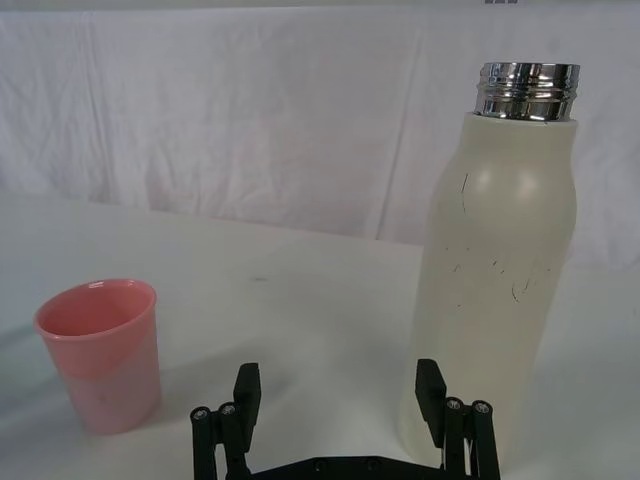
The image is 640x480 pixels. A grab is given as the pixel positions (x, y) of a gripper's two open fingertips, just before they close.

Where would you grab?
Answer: [[23, 367], [177, 322]]

